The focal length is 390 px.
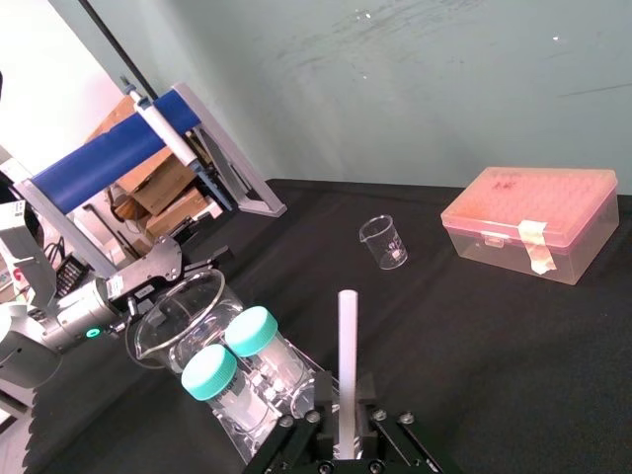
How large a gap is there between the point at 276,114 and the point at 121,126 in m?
0.714

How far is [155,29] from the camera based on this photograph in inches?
56.53

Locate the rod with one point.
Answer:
(345,337)

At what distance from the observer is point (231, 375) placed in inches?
9.58

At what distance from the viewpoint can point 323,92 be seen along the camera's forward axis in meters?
1.001

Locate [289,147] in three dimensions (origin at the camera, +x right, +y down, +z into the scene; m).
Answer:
(-0.104, -0.331, 1.345)

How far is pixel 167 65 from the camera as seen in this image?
62.95 inches

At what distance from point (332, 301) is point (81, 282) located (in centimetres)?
115.6

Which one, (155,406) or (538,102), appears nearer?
(155,406)

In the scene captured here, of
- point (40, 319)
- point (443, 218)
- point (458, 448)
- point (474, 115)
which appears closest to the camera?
point (458, 448)

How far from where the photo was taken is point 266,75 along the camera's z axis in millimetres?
1132

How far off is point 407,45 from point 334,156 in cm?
48.3

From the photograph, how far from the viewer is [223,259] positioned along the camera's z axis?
1.473 feet

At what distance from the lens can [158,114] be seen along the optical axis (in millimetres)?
598

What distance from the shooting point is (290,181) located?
82.9cm

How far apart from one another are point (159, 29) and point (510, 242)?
5.037ft

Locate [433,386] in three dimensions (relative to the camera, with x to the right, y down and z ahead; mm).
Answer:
(87, 110, 297)
